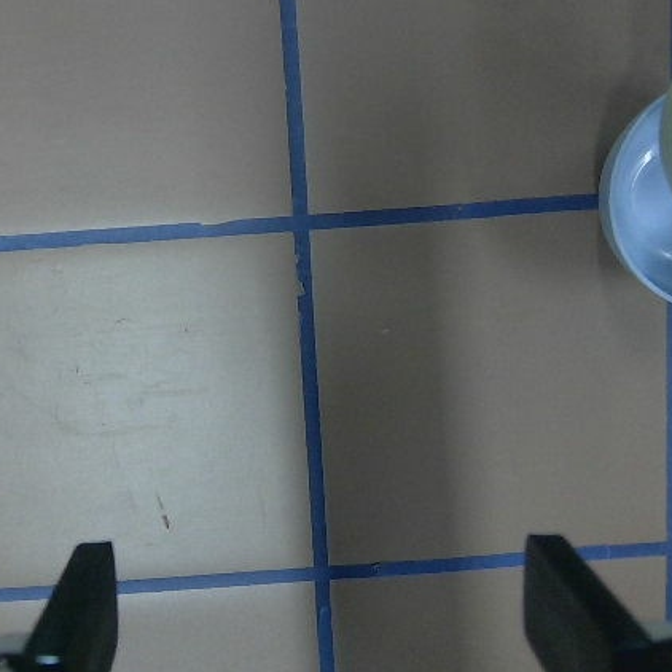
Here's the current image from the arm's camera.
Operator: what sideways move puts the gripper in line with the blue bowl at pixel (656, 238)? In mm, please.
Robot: Roughly 230 millimetres to the right for the blue bowl at pixel (656, 238).
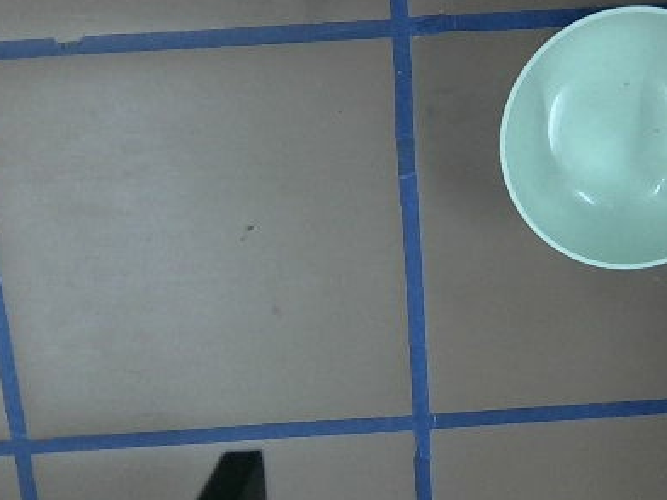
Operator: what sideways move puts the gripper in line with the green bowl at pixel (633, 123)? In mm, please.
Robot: Roughly 97 millimetres to the right for the green bowl at pixel (633, 123).
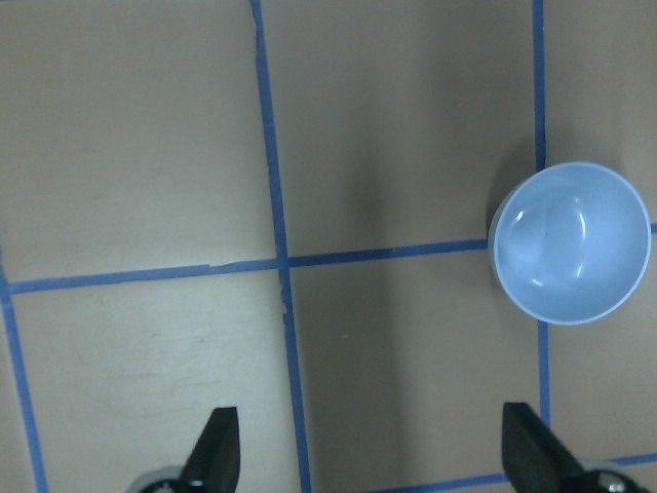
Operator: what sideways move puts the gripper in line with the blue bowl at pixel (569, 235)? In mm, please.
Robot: Roughly 214 millimetres to the right for the blue bowl at pixel (569, 235).
